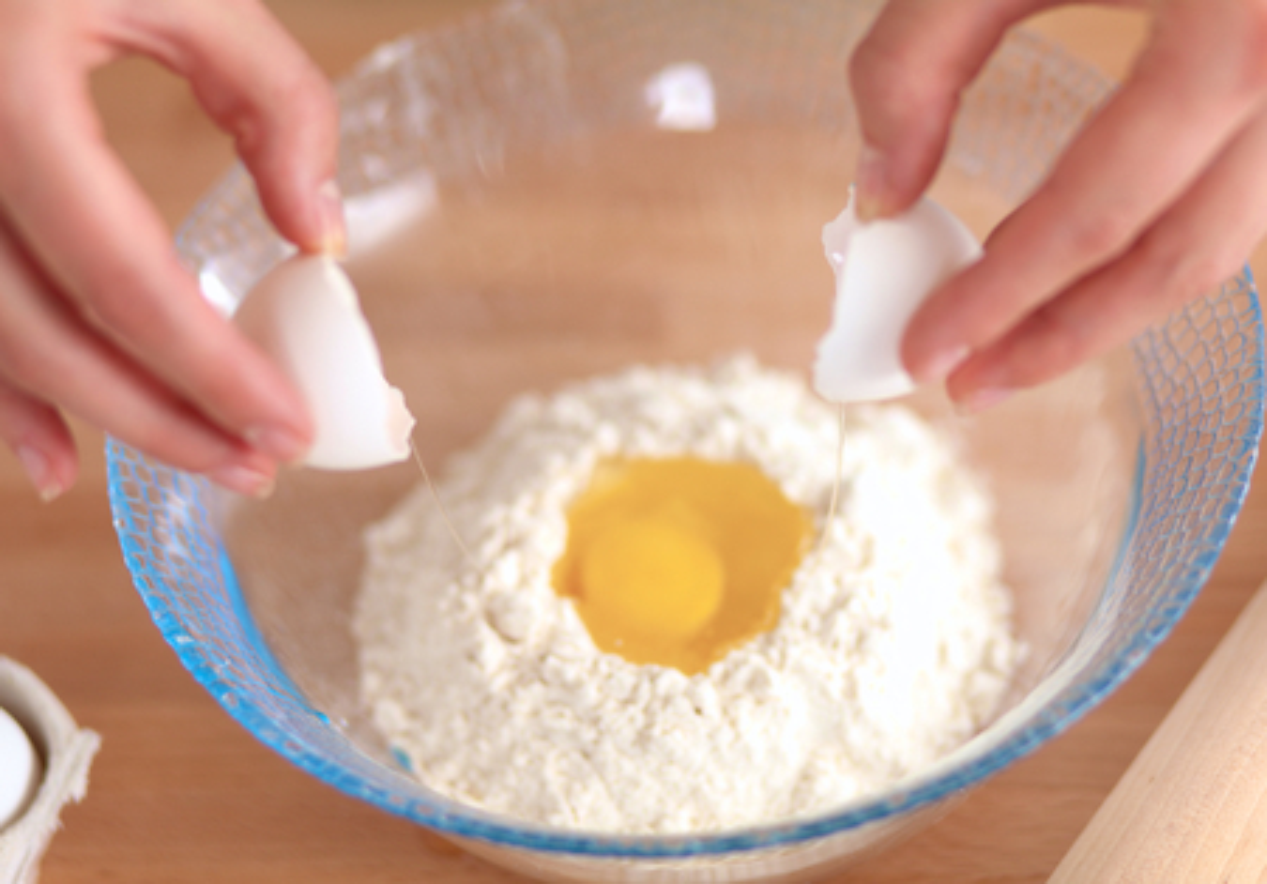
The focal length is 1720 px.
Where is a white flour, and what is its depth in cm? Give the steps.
Position in the image: (648, 724)
Endpoints: (361, 646), (1003, 589)
Apparent size = sqrt((1003 - 361)**2 + (646 - 589)**2) = 645 px
True size ~ 16.1 cm
Depth = focal length * true size / apparent size = 1720 * 16.1 / 645 = 42.9 cm
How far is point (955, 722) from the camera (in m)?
0.423
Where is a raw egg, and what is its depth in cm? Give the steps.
Position in the image: (679, 558)
Endpoints: (556, 584), (812, 527)
Apparent size = sqrt((812 - 556)**2 + (584 - 527)**2) = 262 px
True size ~ 6.9 cm
Depth = focal length * true size / apparent size = 1720 * 6.9 / 262 = 45.3 cm
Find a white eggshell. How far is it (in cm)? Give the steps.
Position in the image: (330, 361)
Endpoints: (280, 266), (381, 465)
Apparent size = sqrt((381 - 280)**2 + (465 - 266)**2) = 223 px
True size ~ 4.8 cm
Depth = focal length * true size / apparent size = 1720 * 4.8 / 223 = 37.0 cm
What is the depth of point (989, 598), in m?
0.455
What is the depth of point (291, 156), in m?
0.351
